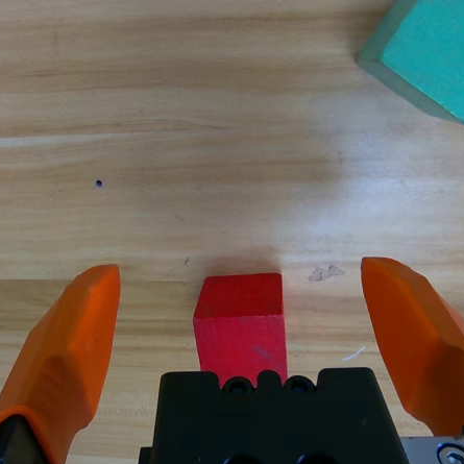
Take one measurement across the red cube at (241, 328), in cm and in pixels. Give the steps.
Real size ≈ 4.0 cm
Edges: (194, 331), (285, 326)
Apparent size = √((285 − 194)² + (331 − 326)²) = 91 px
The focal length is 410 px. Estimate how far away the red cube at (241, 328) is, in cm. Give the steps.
Distance from the camera = focal length × real size ÷ apparent size = 410 × 4.0 ÷ 91 = 18.0 cm
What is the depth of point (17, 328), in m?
0.248
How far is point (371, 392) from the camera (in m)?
0.075
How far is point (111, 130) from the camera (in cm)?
19.2
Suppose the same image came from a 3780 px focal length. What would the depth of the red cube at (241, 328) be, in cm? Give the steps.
Distance from the camera = focal length × real size ÷ apparent size = 3780 × 4.0 ÷ 91 = 166.2 cm
